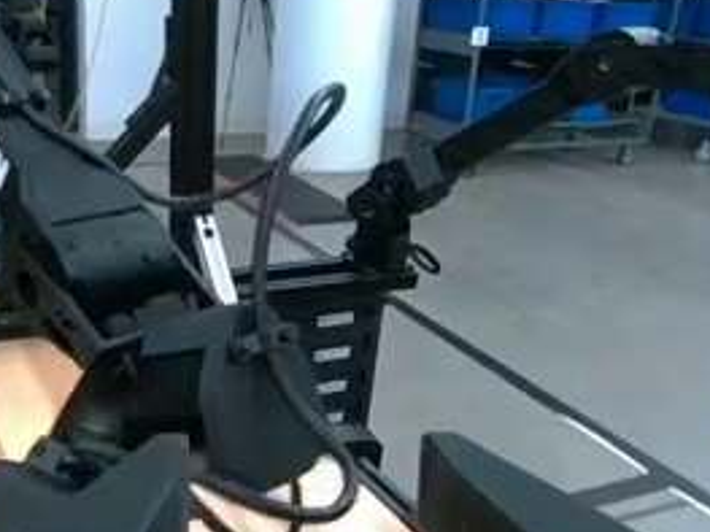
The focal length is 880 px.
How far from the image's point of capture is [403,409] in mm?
2431

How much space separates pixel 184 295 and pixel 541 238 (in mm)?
3693

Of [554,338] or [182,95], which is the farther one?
[554,338]

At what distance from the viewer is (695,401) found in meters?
2.633

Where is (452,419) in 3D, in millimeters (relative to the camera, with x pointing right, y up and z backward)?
(253, -417, -2395)

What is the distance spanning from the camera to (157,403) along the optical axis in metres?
0.344

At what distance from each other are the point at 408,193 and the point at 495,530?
0.869 metres

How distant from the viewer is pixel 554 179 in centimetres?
506.0

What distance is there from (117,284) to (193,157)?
1.490 feet

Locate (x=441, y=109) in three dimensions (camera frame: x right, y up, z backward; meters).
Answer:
(0.445, 0.843, -4.930)

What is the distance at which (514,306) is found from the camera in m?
3.187

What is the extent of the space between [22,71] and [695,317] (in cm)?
313.7

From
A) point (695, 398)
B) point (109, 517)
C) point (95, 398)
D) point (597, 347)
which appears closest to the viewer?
point (109, 517)

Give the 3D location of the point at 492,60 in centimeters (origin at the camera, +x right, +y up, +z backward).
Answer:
(70.8, 108.5, -488.9)

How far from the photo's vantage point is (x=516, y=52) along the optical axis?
491.3 cm

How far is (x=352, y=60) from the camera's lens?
425.0 cm

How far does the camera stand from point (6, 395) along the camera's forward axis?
0.686m

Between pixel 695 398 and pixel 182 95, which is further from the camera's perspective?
pixel 695 398

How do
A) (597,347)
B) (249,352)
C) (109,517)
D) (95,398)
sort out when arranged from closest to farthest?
(109,517) → (249,352) → (95,398) → (597,347)

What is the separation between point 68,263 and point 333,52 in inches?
156.42

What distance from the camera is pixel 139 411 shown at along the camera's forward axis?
0.351 meters

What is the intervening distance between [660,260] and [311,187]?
62.36 inches
